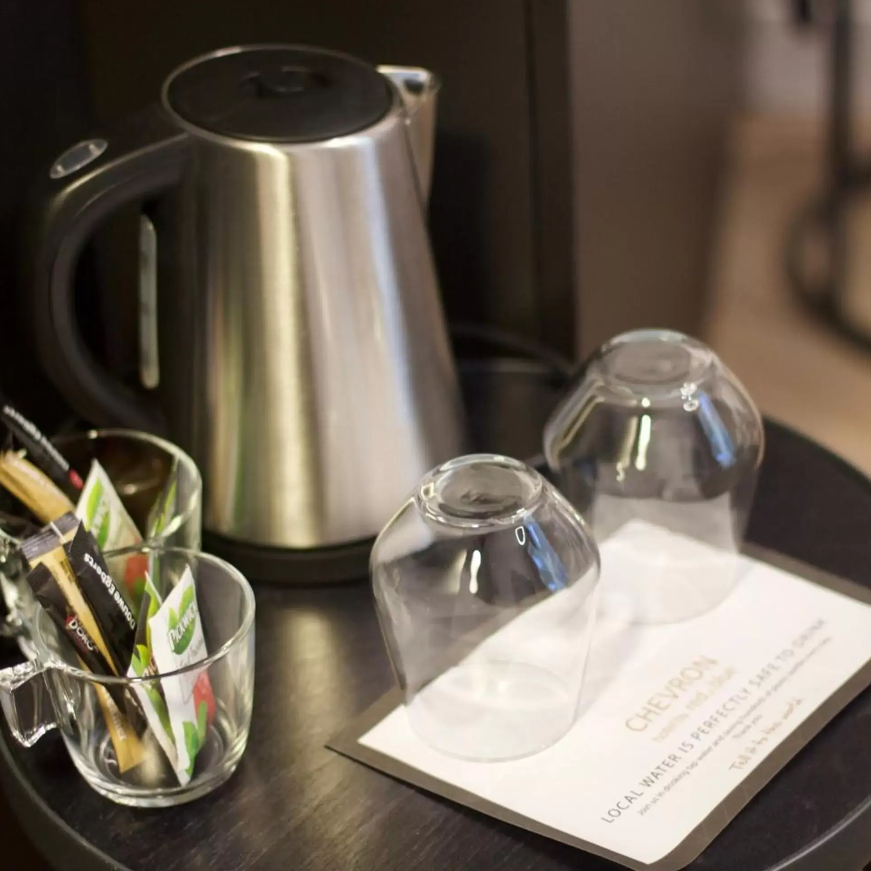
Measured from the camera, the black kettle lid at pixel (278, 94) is 35 inches away.
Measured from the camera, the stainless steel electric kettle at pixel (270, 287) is 35 inches away.
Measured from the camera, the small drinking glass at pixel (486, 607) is 34 inches away.
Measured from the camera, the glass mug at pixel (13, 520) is 35 inches away.
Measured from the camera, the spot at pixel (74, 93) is 40 inches away.
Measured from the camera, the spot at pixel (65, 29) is 39 inches away.
